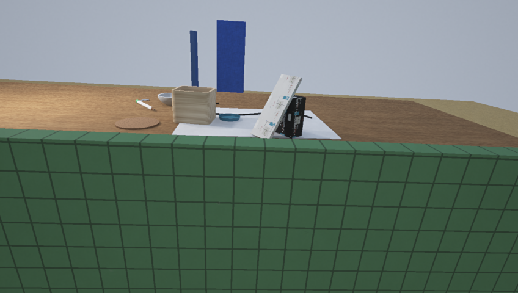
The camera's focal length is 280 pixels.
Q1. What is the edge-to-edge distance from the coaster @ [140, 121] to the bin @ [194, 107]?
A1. 1.3 in

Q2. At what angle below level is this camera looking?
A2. 20 degrees

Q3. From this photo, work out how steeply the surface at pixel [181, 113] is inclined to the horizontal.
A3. 90 degrees

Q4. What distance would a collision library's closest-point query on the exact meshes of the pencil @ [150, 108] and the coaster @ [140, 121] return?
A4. 3.0 in

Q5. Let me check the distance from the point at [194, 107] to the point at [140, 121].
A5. 5.2 in

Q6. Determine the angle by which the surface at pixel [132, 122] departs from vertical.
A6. 90 degrees

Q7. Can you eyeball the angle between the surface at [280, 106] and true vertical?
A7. 33 degrees

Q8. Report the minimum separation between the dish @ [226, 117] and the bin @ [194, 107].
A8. 0.3 in

